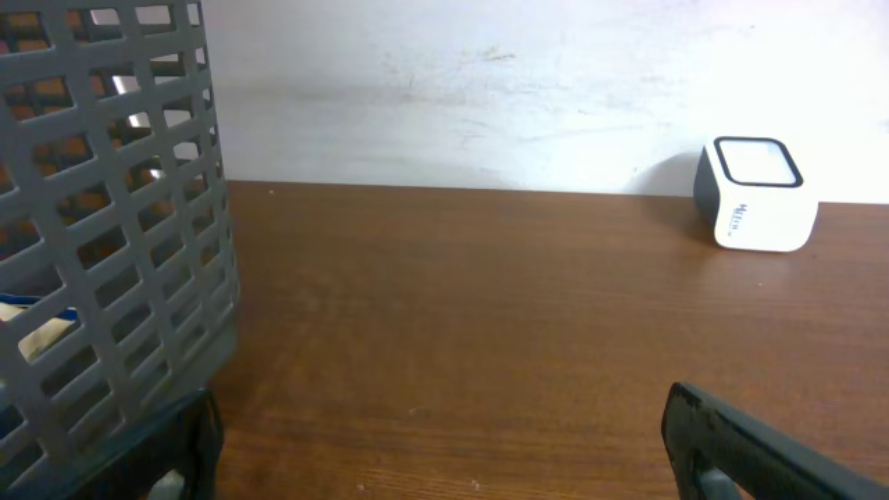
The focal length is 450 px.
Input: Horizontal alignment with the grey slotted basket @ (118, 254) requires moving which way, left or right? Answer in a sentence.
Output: In the photo, the grey slotted basket is found to the left of the gripper.
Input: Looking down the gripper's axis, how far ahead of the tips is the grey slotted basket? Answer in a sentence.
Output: Along the tool axis, the grey slotted basket sits beyond the tool tip by 12.4 cm.
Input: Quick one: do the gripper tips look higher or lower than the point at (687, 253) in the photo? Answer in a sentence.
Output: In the photo, the gripper tips appear lower than the point at (687, 253).
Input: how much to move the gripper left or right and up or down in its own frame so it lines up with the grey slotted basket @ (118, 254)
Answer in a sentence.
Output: The in-plane displacement from the gripper axis to the grey slotted basket @ (118, 254) amounts to 15.9 cm left and 2.6 cm down.
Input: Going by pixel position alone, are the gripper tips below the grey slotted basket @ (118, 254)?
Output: Yes.
